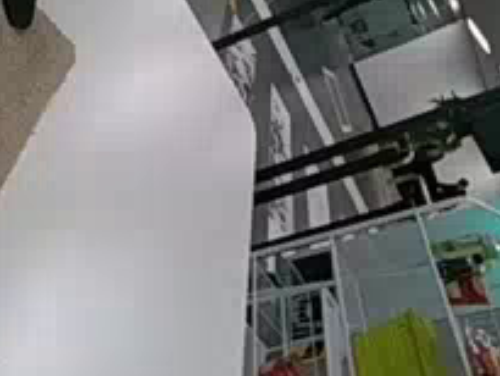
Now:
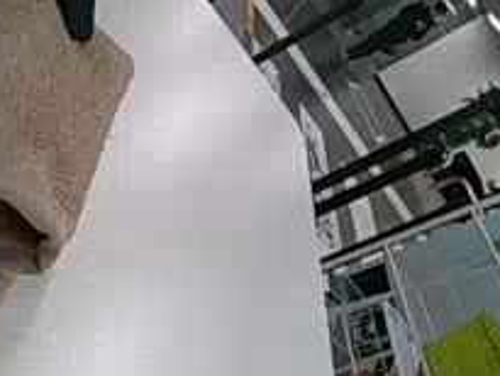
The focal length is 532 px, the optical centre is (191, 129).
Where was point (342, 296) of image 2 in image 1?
[285, 279]
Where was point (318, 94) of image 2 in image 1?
[292, 77]
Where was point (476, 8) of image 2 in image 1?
[458, 12]
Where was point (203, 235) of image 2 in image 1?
[126, 226]
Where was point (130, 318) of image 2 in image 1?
[30, 308]
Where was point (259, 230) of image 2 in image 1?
[189, 223]
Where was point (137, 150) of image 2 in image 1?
[68, 136]
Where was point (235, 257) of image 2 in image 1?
[157, 249]
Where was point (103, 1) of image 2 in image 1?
out of view
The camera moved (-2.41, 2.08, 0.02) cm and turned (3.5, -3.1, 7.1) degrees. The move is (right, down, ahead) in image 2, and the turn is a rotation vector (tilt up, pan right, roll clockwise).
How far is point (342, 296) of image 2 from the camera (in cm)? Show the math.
Match in image 1: (285, 279)
Lens distortion: small
Without the rotation = (285, 279) rotated by (-3.5, 3.1, -7.1) degrees = (338, 302)
Parallax in y = 302 - 296 = 6 px, too small to triangulate
Depth by eye ≈ 248.7 cm
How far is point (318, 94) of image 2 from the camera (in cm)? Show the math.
Match in image 1: (292, 77)
Lens distortion: small
Without the rotation = (292, 77) rotated by (-3.5, 3.1, -7.1) degrees = (316, 95)
Parallax in x = 316 - 318 = -2 px, too small to triangulate
Depth by eye ≈ 564.1 cm
